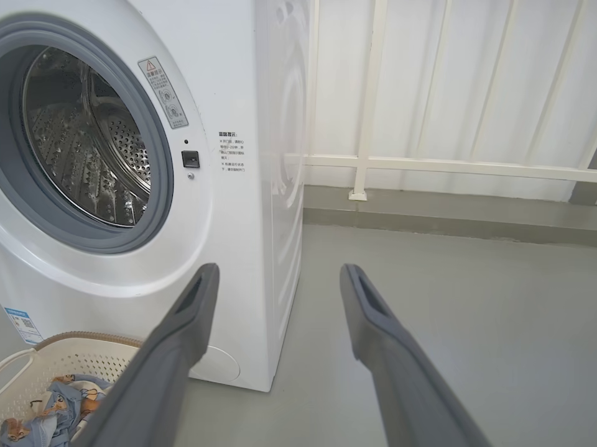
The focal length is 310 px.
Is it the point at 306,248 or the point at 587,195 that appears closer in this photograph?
the point at 306,248

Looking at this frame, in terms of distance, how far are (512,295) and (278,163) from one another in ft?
2.58

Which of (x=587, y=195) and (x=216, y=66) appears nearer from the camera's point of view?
(x=216, y=66)

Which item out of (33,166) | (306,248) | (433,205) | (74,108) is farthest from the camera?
(433,205)

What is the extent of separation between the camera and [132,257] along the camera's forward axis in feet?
1.54

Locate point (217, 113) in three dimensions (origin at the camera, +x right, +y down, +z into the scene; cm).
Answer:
(-8.8, -12.0, 32.7)

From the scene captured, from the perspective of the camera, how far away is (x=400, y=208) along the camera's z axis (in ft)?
3.96

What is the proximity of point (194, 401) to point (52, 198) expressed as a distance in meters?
0.45

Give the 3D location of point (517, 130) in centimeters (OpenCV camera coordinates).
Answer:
(73.8, -31.5, 109.7)

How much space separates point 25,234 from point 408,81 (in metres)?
1.16

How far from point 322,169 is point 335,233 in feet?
0.95

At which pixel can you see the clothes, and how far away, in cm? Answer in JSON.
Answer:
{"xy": [51, 403], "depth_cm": 46.9}

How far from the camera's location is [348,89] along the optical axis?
110.9 cm

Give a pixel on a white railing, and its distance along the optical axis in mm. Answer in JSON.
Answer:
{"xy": [462, 164], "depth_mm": 1133}

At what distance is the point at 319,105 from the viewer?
1147mm

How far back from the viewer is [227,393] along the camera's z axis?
1.893ft

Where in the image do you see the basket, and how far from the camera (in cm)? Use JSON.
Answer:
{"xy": [58, 366], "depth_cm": 51.5}

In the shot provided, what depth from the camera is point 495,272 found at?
970mm

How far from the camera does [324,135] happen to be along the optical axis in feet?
3.92

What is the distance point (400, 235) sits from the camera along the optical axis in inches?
45.40
